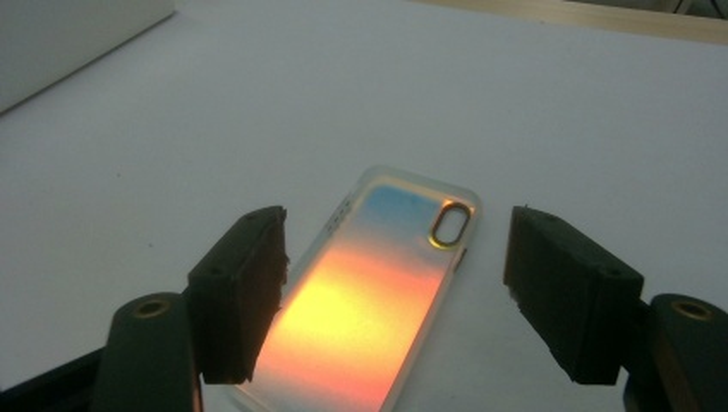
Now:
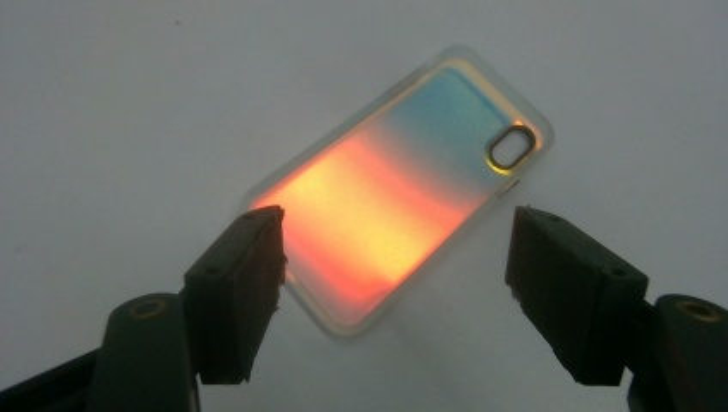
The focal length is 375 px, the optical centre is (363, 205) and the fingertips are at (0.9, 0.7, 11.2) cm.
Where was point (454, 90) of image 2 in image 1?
[383, 200]
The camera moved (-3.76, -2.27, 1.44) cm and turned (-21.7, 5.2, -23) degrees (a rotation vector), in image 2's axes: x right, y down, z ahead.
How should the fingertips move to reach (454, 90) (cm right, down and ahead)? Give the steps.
In image 1: (383, 200)
Lens distortion: small
Without the rotation = (383, 200) rotated by (21.7, -5.2, 23) degrees = (380, 56)
Shift in x = 380 - 454 = -74 px
Pixels from centre = 380 - 363 = 17 px
Depth = (focal length · move right - pixels from centre · move ahead) / shift = (375 · (-3.76) - 17 · 1.44) / (-74) = (-1410 - 24.48) / (-74) = -1434.48 / (-74) = 19.4 cm
Right of the camera = (x - centre x) · depth / focal length = (454 - 363) · 19.4 / 375 = 4.7 cm
Down from the camera = (y - centre y) · depth / focal length = (90 - 205) · 19.4 / 375 = -5.9 cm
From the fingertips = (right, down, depth) - fingertips = (4.7, -5.9, 19.4) - (0.9, 0.7, 11.2) = (3.8, -6.6, 8.2) cm
Is that point where the fingertips would close? no
